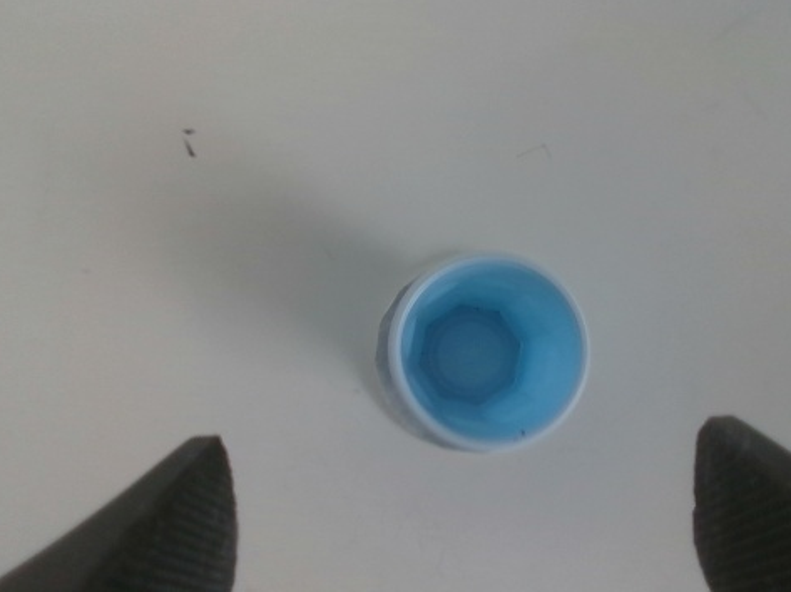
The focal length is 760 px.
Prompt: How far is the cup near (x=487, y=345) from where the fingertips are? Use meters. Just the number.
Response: 0.226

